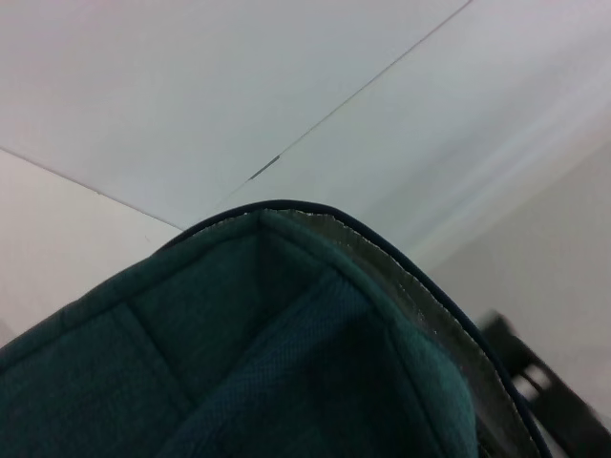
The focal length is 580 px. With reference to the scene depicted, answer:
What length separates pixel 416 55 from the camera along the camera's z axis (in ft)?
2.17

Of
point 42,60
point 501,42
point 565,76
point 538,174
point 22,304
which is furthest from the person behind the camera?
point 538,174

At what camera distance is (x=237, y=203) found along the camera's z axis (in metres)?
0.71

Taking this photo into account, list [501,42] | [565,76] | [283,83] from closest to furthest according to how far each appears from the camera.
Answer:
[283,83] → [501,42] → [565,76]

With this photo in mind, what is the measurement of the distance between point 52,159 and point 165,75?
0.12 meters

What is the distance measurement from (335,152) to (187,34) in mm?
328

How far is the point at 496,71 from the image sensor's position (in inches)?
32.06

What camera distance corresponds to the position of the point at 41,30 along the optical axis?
379mm

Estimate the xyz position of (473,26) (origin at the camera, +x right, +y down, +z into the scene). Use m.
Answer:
(0.200, -0.238, 0.678)

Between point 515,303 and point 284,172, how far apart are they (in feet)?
3.71

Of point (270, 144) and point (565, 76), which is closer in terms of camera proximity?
point (270, 144)

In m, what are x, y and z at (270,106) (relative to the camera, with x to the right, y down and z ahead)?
(-0.029, -0.127, 0.587)

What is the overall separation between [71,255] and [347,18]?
1.053ft

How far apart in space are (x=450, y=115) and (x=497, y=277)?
0.90 meters

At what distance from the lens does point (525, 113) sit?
40.10 inches

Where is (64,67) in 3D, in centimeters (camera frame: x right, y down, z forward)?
(-16.5, -11.6, 41.2)

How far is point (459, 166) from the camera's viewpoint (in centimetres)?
106.3

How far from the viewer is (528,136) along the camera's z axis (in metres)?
1.15

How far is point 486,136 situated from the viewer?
1.01 m

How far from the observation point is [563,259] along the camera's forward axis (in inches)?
62.96

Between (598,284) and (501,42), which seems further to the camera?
(598,284)

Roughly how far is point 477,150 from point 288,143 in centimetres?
50.9
